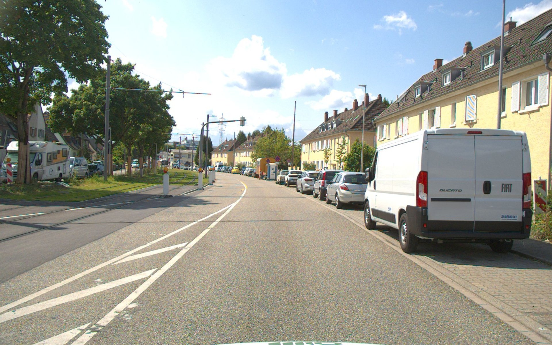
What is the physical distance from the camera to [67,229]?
11101 millimetres

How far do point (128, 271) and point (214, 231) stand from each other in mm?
4267

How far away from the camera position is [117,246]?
8.72 metres

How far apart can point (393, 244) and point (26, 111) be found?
23.1 meters

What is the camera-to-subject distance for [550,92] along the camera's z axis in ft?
64.2

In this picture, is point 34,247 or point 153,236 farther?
point 153,236

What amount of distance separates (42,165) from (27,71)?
6.69m

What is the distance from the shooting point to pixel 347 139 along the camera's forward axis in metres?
57.7

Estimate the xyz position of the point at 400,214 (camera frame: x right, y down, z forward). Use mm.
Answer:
(2407, 859, 9331)

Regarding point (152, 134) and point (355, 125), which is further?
point (152, 134)

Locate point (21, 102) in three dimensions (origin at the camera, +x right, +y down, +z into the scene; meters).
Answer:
(-14.14, -3.53, 25.41)

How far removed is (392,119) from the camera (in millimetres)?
41367

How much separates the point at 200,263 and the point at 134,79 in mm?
43530

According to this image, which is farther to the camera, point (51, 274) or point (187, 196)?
point (187, 196)

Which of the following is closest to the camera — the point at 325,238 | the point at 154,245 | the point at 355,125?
the point at 154,245

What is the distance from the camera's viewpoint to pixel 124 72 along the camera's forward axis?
46.9 metres

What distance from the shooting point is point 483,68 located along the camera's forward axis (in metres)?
27.2

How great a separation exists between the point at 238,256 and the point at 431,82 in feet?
107

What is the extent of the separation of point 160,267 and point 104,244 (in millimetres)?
2513

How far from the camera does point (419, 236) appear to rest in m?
8.61

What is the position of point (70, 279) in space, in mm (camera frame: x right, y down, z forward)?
(-2817, 1403, 6214)

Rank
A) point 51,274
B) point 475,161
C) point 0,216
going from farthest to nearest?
point 0,216
point 475,161
point 51,274

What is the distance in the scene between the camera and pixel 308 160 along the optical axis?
79.1m
